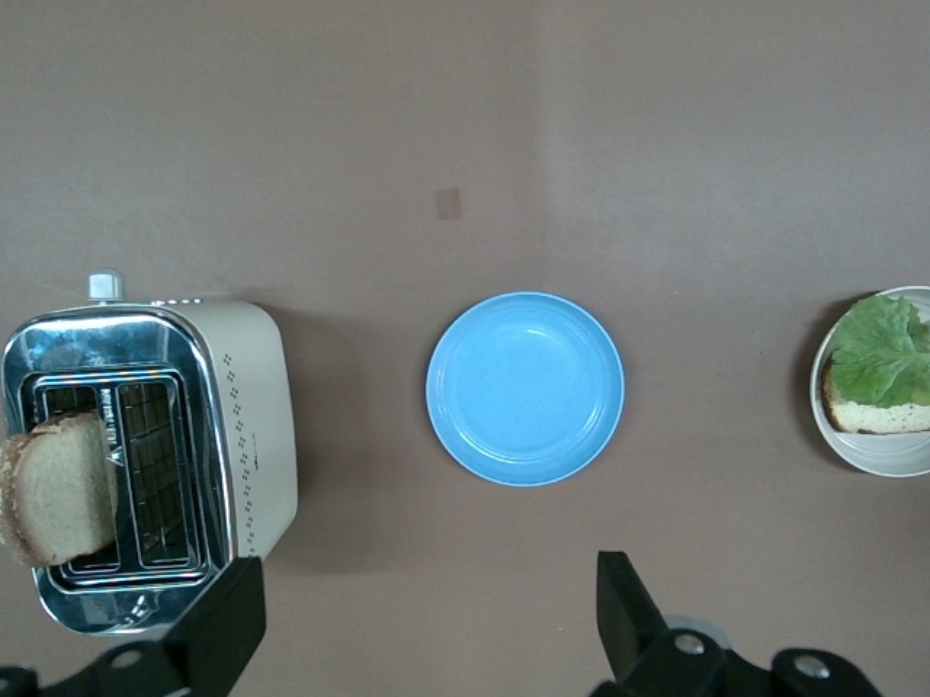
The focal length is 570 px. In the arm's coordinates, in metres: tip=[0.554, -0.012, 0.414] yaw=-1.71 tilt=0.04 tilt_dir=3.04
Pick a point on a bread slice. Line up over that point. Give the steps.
Bread slice: at (55, 478)
Spot straight below the gripper: (459, 362)
Offset right in the image: about -0.276 m
Offset up in the image: about -0.046 m
Image right, in the arm's axes = (cos(yaw), sin(yaw)) = (cos(-1.71), sin(-1.71)) = (-0.139, -0.990)
Image up, in the arm's axes = (-sin(yaw), cos(yaw)) = (0.990, -0.139)
Move = offset right * image right + offset up * image up = -0.276 * (-0.139, -0.990) + (-0.046) * (0.990, -0.139) = (-0.007, 0.280) m
Target = tip + move = (0.554, -0.012) + (-0.007, 0.280) = (0.547, 0.268) m
Length of the move = sqrt((-0.007)^2 + 0.280^2) = 0.280 m
Lined up before moving (within 0.02 m)? 0.280 >= 0.02, so no
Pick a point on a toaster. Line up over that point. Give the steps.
Toaster: at (182, 378)
Spot straight below the gripper: (459, 362)
Offset right in the image: about -0.193 m
Offset up in the image: about 0.018 m (measured parallel to the ground, though from here the point appears below the landing spot)
Image right, in the arm's axes = (cos(yaw), sin(yaw)) = (cos(-1.71), sin(-1.71)) = (-0.139, -0.990)
Image up, in the arm's axes = (-sin(yaw), cos(yaw)) = (0.990, -0.139)
Move = offset right * image right + offset up * image up = -0.193 * (-0.139, -0.990) + 0.018 * (0.990, -0.139) = (0.045, 0.189) m
Target = tip + move = (0.554, -0.012) + (0.045, 0.189) = (0.599, 0.177) m
Length of the move = sqrt(0.045^2 + 0.189^2) = 0.194 m
Lined up before moving (within 0.02 m)? 0.194 >= 0.02, so no
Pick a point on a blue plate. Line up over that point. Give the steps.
Blue plate: at (525, 378)
Spot straight below the gripper: (459, 362)
Offset right in the image: about 0.068 m
Offset up in the image: about -0.019 m
Image right, in the arm's axes = (cos(yaw), sin(yaw)) = (cos(-1.71), sin(-1.71)) = (-0.139, -0.990)
Image up, in the arm's axes = (-sin(yaw), cos(yaw)) = (0.990, -0.139)
Move = offset right * image right + offset up * image up = 0.068 * (-0.139, -0.990) + (-0.019) * (0.990, -0.139) = (-0.028, -0.065) m
Target = tip + move = (0.554, -0.012) + (-0.028, -0.065) = (0.526, -0.077) m
Length of the move = sqrt((-0.028)^2 + (-0.065)^2) = 0.071 m
Lined up before moving (within 0.02 m)? 0.071 >= 0.02, so no
